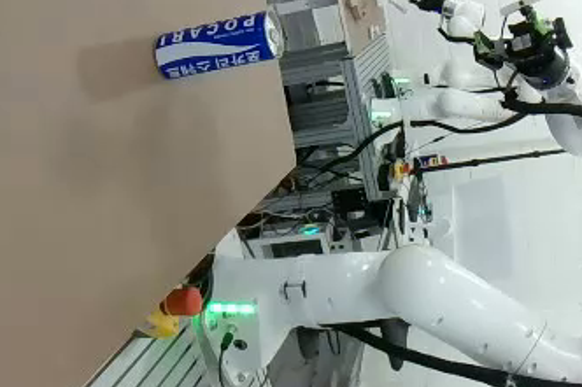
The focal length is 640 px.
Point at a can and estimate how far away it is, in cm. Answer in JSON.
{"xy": [249, 39], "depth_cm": 63.0}
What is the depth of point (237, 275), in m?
1.00
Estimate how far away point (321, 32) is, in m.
3.66
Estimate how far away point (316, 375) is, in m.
3.77
